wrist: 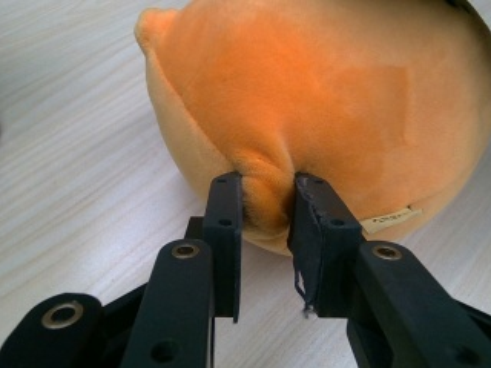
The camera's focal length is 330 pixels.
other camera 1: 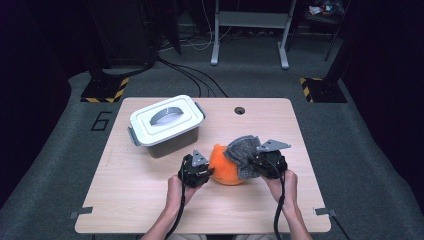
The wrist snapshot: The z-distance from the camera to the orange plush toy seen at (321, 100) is 4 inches.
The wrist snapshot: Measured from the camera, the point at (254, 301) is 6 inches away.
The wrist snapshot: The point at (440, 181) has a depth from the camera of 4 inches.
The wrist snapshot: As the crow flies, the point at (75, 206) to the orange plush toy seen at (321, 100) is 6 inches.
